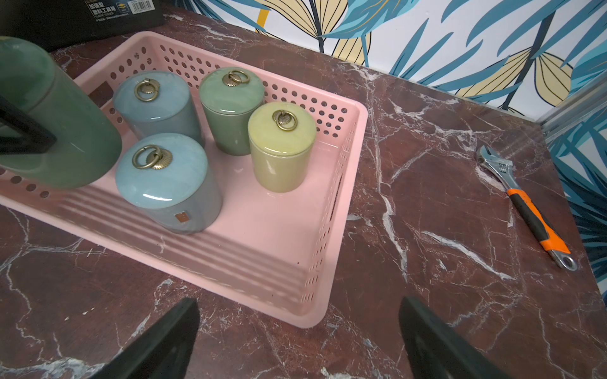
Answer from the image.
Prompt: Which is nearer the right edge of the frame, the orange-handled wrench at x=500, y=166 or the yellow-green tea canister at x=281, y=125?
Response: the orange-handled wrench

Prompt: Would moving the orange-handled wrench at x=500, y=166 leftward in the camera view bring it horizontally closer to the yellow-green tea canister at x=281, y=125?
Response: yes

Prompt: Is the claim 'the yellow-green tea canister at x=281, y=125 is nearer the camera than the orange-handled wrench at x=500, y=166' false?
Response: no

